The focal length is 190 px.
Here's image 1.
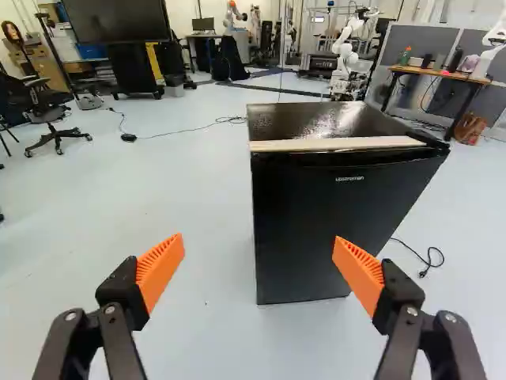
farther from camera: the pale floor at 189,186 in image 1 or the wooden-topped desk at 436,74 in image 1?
The wooden-topped desk

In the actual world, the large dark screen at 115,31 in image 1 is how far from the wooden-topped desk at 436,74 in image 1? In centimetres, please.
Approximately 444.8 cm

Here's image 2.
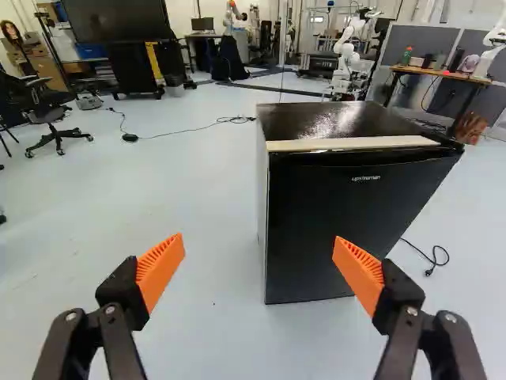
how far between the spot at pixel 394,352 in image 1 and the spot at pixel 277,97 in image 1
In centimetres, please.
Approximately 442.5 cm

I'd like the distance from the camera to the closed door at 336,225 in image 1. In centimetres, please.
Approximately 55.6 cm

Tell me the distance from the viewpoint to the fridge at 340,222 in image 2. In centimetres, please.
Approximately 54.8 cm

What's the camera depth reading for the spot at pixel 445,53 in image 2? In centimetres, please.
Approximately 221.9 cm

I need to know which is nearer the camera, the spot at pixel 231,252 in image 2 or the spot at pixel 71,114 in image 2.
The spot at pixel 231,252 in image 2

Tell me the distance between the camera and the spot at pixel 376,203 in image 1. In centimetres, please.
Approximately 51.3 cm

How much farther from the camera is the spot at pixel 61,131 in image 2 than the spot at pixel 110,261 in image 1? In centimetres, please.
119.2 cm

